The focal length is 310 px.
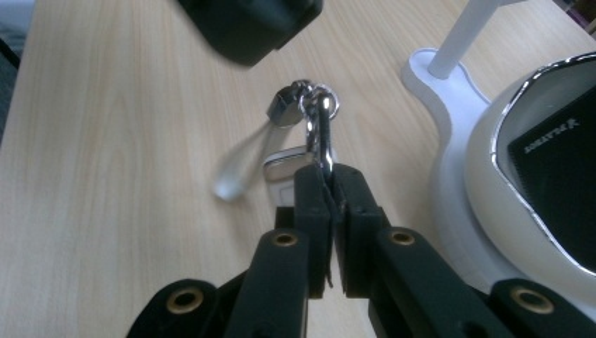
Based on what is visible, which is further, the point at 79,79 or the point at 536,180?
the point at 79,79

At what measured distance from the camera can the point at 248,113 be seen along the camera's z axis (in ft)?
0.751

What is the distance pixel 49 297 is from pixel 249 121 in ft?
0.498

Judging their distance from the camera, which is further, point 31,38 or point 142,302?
point 31,38

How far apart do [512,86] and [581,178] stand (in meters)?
0.061

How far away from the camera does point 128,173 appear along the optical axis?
190mm

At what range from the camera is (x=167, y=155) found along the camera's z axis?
0.201 m

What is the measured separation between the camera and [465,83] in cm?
26.7

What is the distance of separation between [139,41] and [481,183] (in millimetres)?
267

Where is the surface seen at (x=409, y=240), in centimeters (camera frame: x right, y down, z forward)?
(2.6, 1.6, 7.1)

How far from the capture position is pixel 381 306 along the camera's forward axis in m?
0.070

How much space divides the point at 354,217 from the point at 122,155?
0.576 ft

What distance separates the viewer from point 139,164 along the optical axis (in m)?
0.195

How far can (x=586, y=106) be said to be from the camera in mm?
166

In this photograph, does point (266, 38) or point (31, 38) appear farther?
point (31, 38)

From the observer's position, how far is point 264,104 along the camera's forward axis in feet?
0.773

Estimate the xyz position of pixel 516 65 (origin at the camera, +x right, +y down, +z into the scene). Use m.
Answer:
(0.229, -0.108, 0.317)
